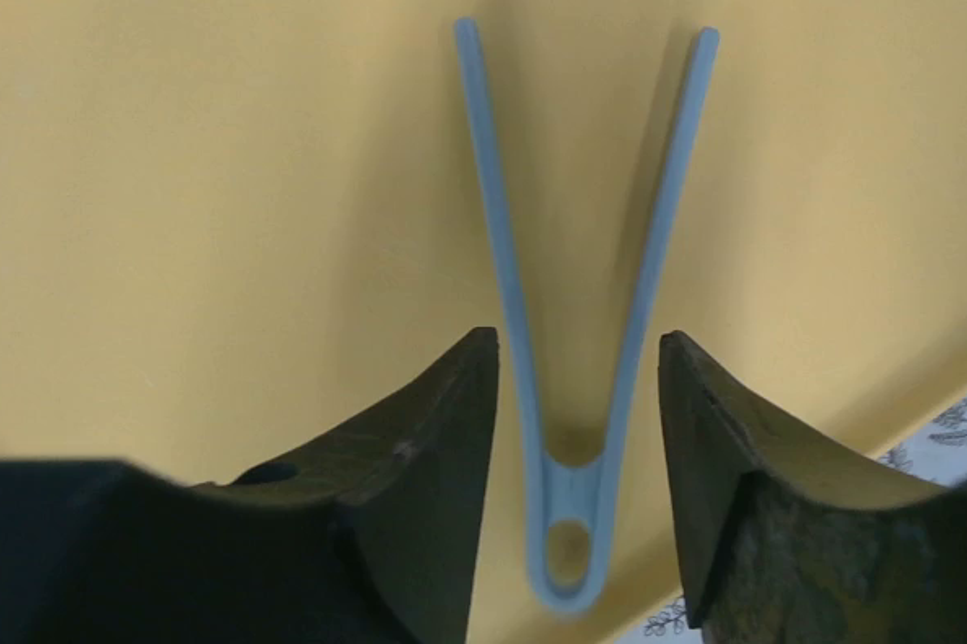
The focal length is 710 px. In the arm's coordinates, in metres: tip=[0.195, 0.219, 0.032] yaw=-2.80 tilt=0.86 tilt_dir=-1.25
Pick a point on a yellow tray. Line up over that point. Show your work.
Yellow tray: at (188, 249)
Where the gripper would land: (577, 334)
Error right in the image ≈ -0.094 m
Error up in the image ≈ 0.022 m
Image right, in the arm's axes = (cos(yaw), sin(yaw)) = (cos(-2.80), sin(-2.80)) = (-0.942, -0.335)
Image up, in the arm's axes = (-sin(yaw), cos(yaw)) = (0.335, -0.942)
Move = error right · image right + error up · image up = -0.094 · (-0.942, -0.335) + 0.022 · (0.335, -0.942) = (0.096, 0.011) m
Target = tip + move = (0.195, 0.219) + (0.096, 0.011) = (0.291, 0.230) m
Distance to move = √(0.096² + 0.011²) = 0.097 m
Lined up already (within 0.02 m)? 0.097 ≥ 0.02, so no
